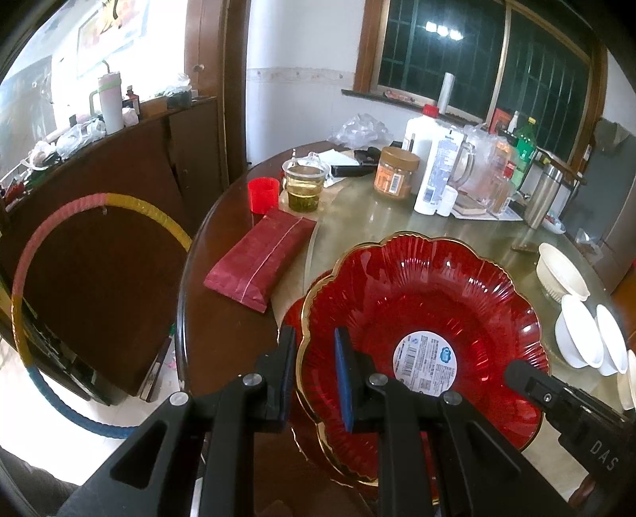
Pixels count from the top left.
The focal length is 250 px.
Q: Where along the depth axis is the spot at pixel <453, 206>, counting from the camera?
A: Roughly 16.7 inches from the viewpoint.
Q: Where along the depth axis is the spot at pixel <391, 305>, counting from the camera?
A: Roughly 6.1 inches from the viewpoint.
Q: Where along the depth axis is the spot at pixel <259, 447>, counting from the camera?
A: Roughly 6.6 inches from the viewpoint.
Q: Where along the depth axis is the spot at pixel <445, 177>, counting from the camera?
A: Roughly 13.9 inches from the viewpoint.
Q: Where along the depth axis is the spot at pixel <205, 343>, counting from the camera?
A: Roughly 9.2 inches from the viewpoint.
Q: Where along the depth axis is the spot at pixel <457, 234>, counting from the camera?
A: Roughly 15.2 inches from the viewpoint.
